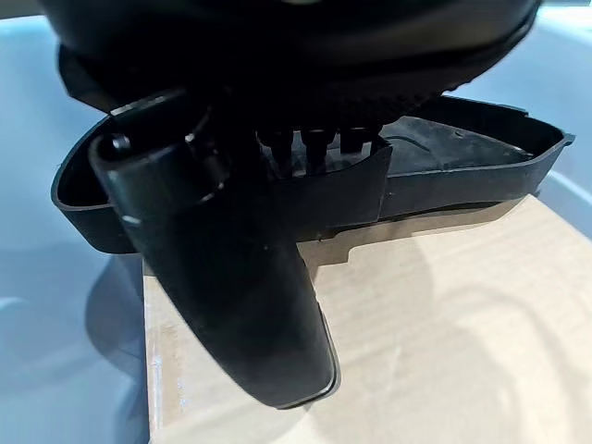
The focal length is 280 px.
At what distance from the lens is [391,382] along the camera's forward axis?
0.376 feet

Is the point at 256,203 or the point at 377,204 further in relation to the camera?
the point at 377,204

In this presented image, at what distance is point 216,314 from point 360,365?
82mm

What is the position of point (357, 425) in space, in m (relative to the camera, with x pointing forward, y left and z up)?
(0.105, -0.023, -0.074)

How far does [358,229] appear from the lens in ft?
0.54

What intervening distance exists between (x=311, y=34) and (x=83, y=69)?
4.0 centimetres

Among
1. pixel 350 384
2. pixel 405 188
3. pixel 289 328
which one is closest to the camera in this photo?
pixel 289 328

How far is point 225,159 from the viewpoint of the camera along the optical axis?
52mm

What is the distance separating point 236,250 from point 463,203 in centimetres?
17.3

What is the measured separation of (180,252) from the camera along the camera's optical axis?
5.5cm

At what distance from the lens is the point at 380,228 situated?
168mm

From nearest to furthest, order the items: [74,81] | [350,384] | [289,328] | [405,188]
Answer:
[74,81], [289,328], [350,384], [405,188]

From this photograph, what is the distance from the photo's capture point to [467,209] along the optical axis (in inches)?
7.16

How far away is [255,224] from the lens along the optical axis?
6.1 centimetres

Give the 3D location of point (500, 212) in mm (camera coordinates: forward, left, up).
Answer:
(180, -131, 11)

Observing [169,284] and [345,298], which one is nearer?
[169,284]

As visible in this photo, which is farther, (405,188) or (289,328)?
(405,188)

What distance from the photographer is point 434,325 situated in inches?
5.13

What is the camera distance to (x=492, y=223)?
0.572 ft

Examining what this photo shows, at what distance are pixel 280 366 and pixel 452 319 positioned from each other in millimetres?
96

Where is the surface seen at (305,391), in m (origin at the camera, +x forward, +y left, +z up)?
(0.083, -0.003, -0.048)

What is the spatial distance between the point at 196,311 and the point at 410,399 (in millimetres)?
97
